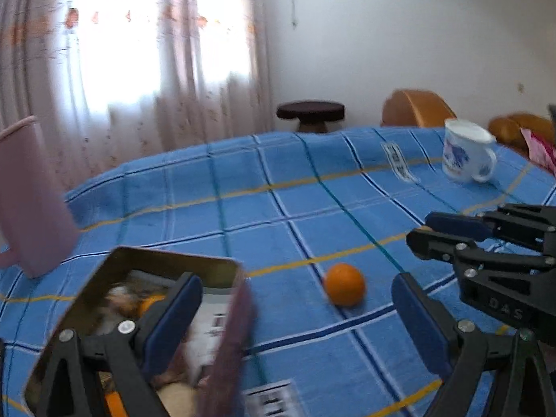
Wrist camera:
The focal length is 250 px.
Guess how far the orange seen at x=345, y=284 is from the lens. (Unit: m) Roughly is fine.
about 0.18 m
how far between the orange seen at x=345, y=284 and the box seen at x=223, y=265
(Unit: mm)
about 98 mm
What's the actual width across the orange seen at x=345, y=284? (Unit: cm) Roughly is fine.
about 3 cm
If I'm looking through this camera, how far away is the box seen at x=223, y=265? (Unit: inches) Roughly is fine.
about 7 in
